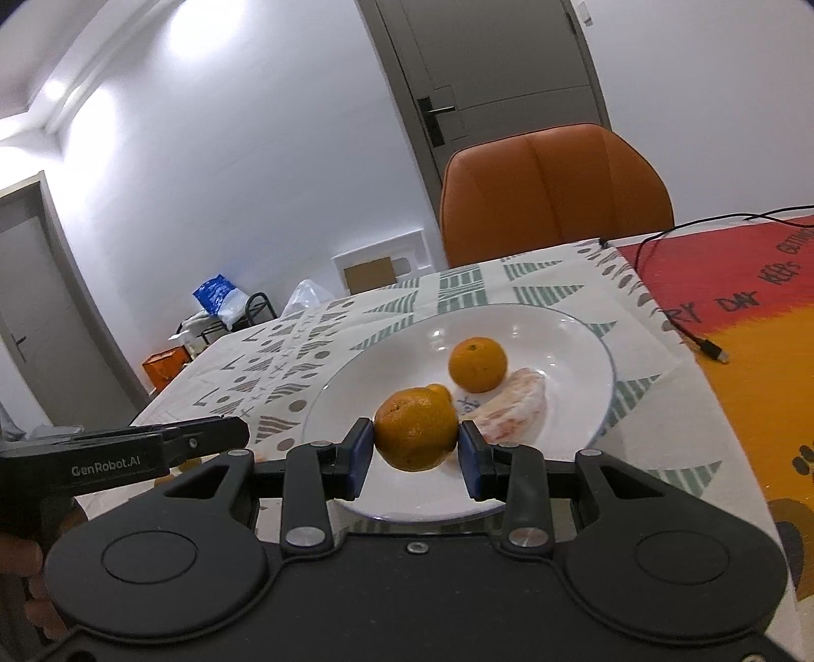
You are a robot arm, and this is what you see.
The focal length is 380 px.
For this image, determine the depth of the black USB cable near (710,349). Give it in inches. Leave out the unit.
8.8
